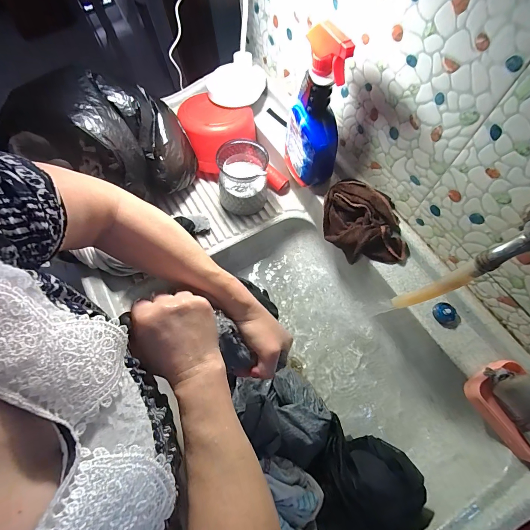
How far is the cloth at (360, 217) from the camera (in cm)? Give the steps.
Edges: (322, 222), (399, 222)
Actual size ≈ 14.7 cm
Size in the image = 399 - 322 = 77 px
Focal length ≈ 300 px
Distance = focal length · actual size / size in the image = 300 · 14.7 / 77 = 57.3 cm
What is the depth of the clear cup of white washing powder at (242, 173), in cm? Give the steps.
Edges: (242, 139), (242, 216)
Actual size ≈ 16.2 cm
Size in the image = 216 - 139 = 77 px
Distance = focal length · actual size / size in the image = 300 · 16.2 / 77 = 63.1 cm
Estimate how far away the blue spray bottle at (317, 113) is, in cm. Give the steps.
Edges: (331, 23), (303, 186)
Actual size ≈ 28.2 cm
Size in the image = √((331 - 303)² + (186 - 23)²) = 165 px
Distance = focal length · actual size / size in the image = 300 · 28.2 / 165 = 51.3 cm
